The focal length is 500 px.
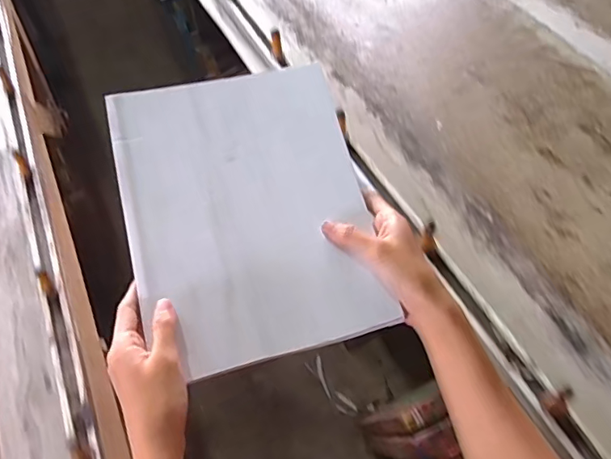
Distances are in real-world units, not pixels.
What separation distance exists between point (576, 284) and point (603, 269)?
1.52 inches

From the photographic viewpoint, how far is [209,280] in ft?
1.335

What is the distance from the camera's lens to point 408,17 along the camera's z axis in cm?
82.9

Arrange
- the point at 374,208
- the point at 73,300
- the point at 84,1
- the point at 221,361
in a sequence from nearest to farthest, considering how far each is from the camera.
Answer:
the point at 221,361 < the point at 374,208 < the point at 73,300 < the point at 84,1

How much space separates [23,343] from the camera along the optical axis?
596 millimetres

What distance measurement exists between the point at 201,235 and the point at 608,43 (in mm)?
712

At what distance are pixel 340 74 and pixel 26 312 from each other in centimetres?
53.7

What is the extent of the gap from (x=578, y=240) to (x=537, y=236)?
0.045 meters

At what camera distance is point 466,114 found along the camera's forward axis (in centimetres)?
69.2

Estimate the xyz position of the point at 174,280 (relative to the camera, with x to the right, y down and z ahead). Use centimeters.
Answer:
(-10.5, 4.1, 40.4)

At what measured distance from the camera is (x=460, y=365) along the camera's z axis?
383mm

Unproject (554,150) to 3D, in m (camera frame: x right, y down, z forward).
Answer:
(0.322, -0.102, 0.652)

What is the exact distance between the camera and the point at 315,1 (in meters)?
0.873

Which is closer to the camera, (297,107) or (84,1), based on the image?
(297,107)

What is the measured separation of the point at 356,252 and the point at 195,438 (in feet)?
3.394

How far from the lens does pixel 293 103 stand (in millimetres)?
479

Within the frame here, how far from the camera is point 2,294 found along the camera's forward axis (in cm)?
63.4

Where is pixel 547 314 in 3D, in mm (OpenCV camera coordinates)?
(251, 88, 522)

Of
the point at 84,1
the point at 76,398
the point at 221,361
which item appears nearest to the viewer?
the point at 221,361

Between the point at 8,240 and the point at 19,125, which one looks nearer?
the point at 8,240

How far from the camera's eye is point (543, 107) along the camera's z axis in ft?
2.278

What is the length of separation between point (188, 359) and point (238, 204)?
5.34 inches

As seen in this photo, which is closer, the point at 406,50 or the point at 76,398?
the point at 76,398
